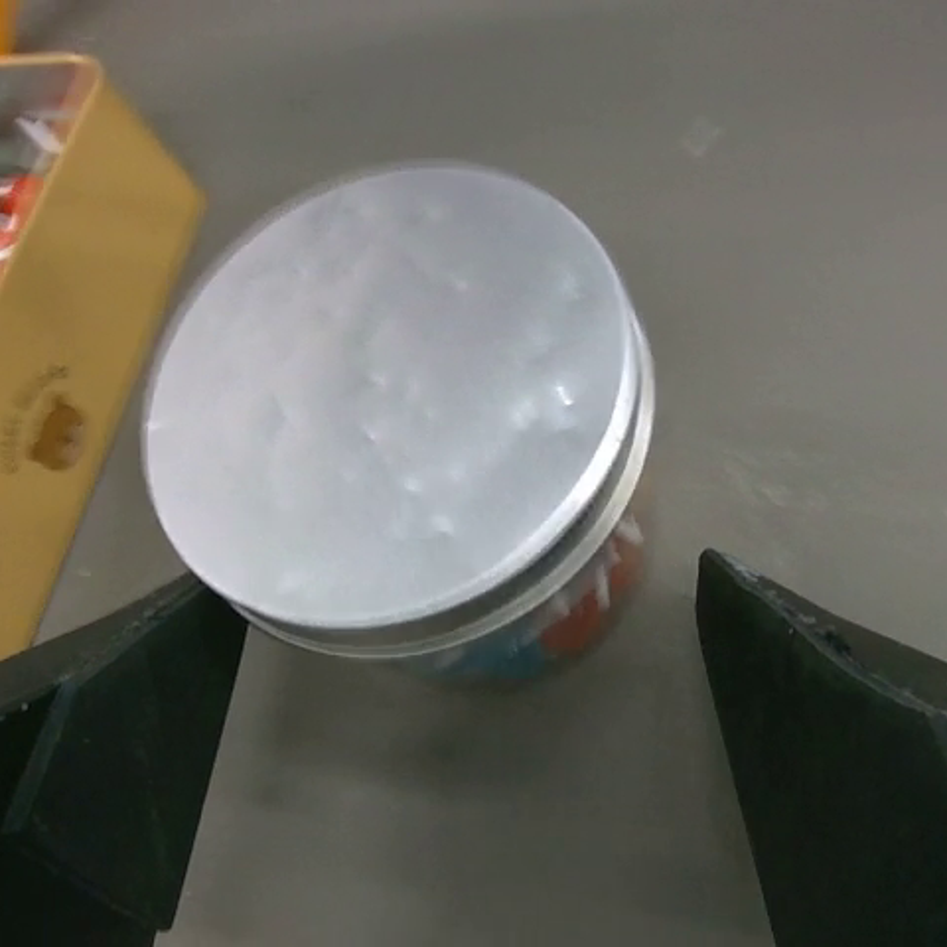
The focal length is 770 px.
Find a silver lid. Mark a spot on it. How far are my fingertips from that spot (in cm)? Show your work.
Where the fingertips would meet: at (469, 574), depth ≈ 14.9 cm
Silver lid: at (395, 393), depth ≈ 10.4 cm
Forward = object depth - fingertip depth = 10.4 - 14.9 = -4.5 cm
Right of the fingertips ≈ -1.0 cm
Down from the fingertips ≈ -3.0 cm
Total distance = sqrt(forward^2 + right^2 + down^2) = sqrt((-4.5)^2 + (-1.0)^2 + (-3.0)^2) = 5.5 cm
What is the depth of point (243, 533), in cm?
10.2
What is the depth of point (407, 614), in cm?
9.2
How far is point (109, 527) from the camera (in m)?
0.208
